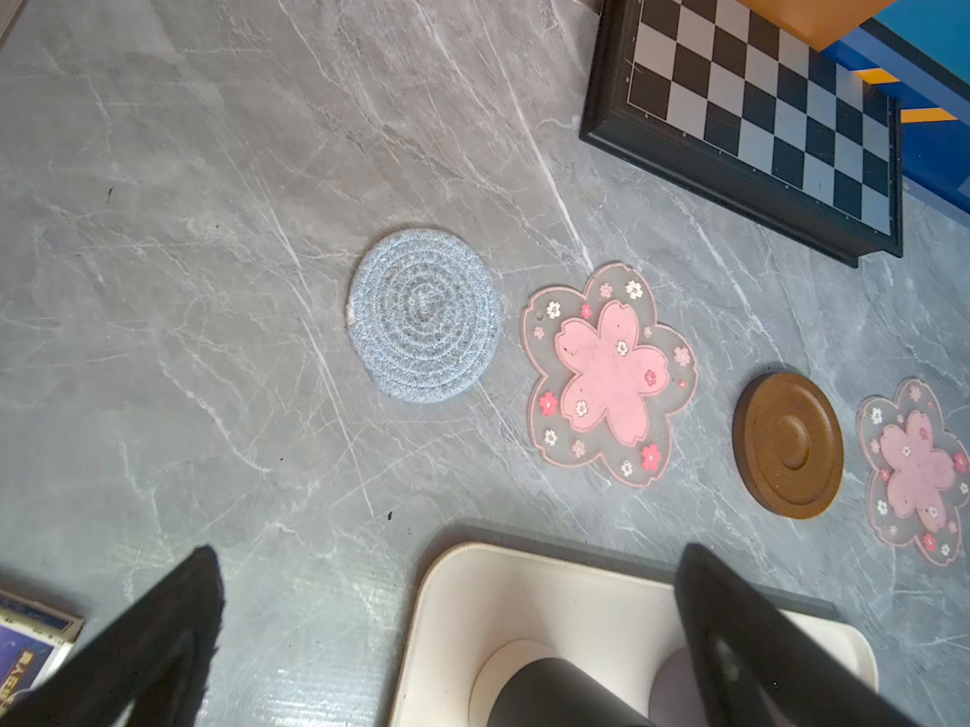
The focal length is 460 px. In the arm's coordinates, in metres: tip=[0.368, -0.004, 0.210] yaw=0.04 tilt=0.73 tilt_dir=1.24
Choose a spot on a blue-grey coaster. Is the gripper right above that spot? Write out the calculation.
Blue-grey coaster: at (424, 313)
Where the gripper would land: (345, 469)
Gap right in the picture ≈ 0.048 m
Gap up in the picture ≈ 0.091 m
Picture right, in the arm's axes = (cos(yaw), sin(yaw)) = (cos(0.04), sin(0.04)) = (0.999, 0.040)
Picture up, in the arm's axes = (-sin(yaw), cos(yaw)) = (-0.040, 0.999)
Move = gap right × picture right + gap up × picture up = 0.048 × (0.999, 0.040) + 0.091 × (-0.040, 0.999) = (0.044, 0.093) m
New position = tip + move = (0.368, -0.004) + (0.044, 0.093) = (0.412, 0.089) m
Length of the move = √(0.044² + 0.093²) = 0.103 m
Lined up (within 0.02 m)? 0.103 ≥ 0.02, so no
